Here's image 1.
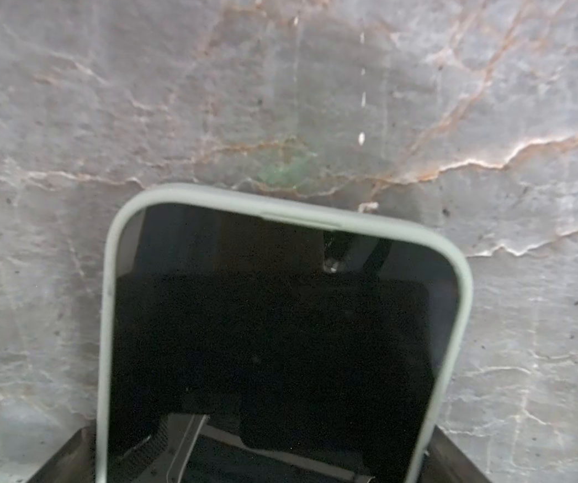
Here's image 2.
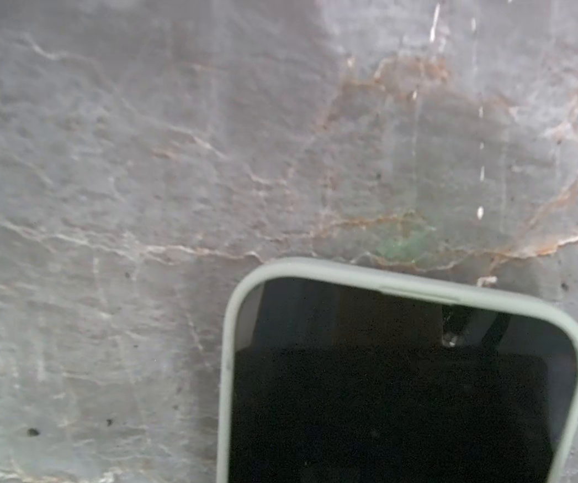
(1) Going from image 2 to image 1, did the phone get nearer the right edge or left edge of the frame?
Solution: left edge
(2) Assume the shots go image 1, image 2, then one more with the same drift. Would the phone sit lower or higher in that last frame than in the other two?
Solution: lower
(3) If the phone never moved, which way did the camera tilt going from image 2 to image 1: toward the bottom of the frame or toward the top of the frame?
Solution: toward the bottom of the frame
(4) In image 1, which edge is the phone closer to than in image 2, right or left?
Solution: left
